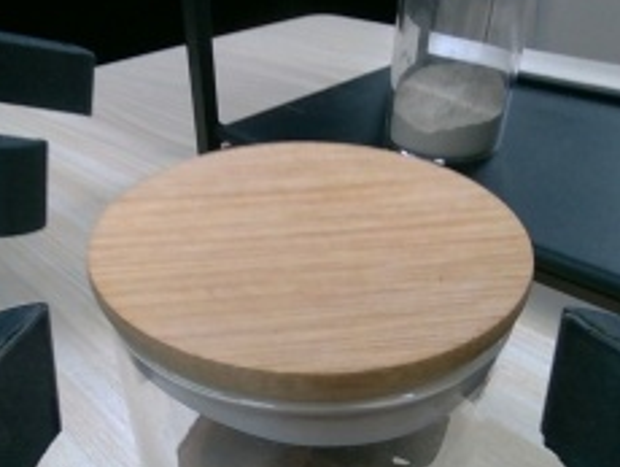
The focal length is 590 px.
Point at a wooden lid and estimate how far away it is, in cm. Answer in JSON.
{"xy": [311, 268], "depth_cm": 8.3}
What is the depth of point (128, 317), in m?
0.075
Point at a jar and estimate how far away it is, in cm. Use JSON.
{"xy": [465, 6], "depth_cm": 24.7}
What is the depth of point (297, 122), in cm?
33.7
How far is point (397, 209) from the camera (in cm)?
9.6
